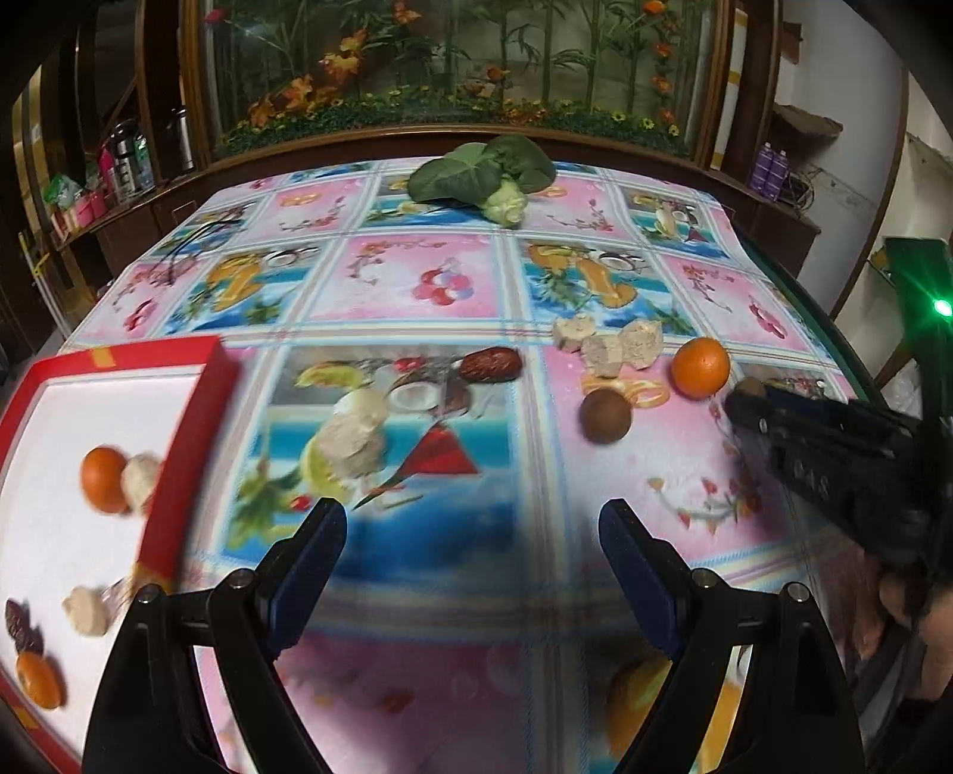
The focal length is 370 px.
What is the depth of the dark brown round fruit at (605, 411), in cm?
16.1
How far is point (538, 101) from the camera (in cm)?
87.5
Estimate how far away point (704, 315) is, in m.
0.241
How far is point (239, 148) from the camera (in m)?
0.862
